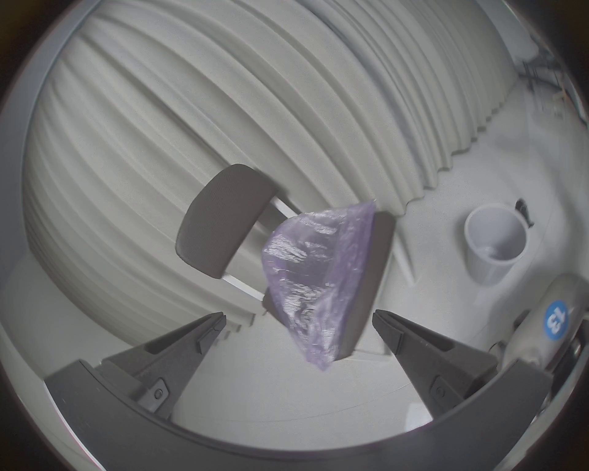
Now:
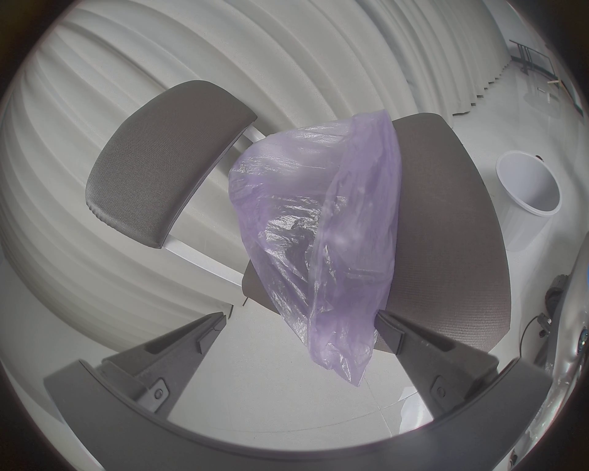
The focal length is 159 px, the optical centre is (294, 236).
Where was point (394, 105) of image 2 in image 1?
[392, 157]
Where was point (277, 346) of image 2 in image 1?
[288, 350]
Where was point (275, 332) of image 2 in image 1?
[287, 339]
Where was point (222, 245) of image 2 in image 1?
[250, 269]
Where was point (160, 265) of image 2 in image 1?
[198, 281]
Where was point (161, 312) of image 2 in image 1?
[191, 318]
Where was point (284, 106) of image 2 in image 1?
[301, 167]
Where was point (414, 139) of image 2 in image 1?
[377, 224]
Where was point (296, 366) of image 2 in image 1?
[302, 367]
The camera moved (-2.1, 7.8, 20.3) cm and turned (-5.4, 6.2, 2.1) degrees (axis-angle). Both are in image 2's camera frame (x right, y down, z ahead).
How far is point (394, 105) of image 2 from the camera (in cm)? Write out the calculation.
Same point in image 1: (392, 157)
Lens distortion: too large to triangulate
Depth ≈ 49.3 cm
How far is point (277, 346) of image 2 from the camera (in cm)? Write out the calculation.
Same point in image 1: (288, 350)
Lens distortion: too large to triangulate
Depth ≈ 64.2 cm
